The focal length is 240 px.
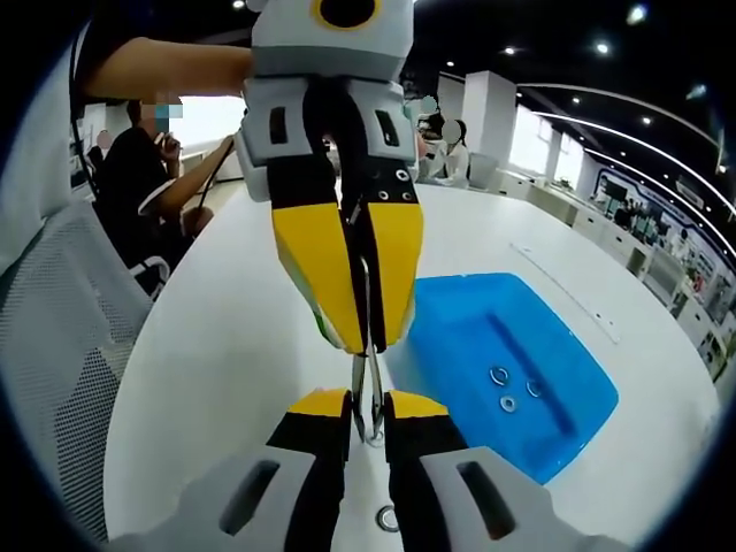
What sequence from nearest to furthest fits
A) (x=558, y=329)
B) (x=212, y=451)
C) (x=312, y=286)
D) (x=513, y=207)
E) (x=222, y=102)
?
1. (x=312, y=286)
2. (x=212, y=451)
3. (x=558, y=329)
4. (x=513, y=207)
5. (x=222, y=102)

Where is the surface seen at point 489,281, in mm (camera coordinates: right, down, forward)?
(113, 0, 211)

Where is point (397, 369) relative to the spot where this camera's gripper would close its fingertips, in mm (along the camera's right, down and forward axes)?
(17, 6, 53)

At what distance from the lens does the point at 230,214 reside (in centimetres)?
41.4

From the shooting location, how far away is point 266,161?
0.071 m

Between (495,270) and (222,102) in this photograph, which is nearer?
(495,270)

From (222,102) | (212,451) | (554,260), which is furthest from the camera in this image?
(222,102)

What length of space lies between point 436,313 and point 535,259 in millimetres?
357

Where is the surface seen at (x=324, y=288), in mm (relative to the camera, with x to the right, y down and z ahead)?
(-13, 2, 68)

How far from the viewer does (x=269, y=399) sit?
0.143 m

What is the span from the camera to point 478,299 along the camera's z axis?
0.219 m

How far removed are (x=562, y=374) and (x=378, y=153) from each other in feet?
0.702

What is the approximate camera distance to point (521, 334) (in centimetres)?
19.9

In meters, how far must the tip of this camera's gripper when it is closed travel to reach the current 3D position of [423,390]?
0.055

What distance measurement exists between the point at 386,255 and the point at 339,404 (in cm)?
5.8

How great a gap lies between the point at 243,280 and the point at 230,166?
4.613 meters

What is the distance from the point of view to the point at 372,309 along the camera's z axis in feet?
0.258

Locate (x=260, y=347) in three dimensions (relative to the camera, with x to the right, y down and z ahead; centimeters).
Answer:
(-8.9, 5.4, 17.9)

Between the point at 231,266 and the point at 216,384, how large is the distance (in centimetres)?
16.9

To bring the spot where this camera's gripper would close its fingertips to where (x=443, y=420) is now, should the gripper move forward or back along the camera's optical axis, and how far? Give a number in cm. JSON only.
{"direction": "back", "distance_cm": 4.9}

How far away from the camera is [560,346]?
0.154m

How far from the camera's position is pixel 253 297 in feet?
0.748

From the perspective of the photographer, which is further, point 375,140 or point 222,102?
point 222,102

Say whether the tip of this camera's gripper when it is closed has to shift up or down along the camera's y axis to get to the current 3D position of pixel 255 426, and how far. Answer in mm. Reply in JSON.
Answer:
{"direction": "down", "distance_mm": 32}

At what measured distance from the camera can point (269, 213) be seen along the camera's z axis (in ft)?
1.402

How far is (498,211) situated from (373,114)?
70.0 centimetres
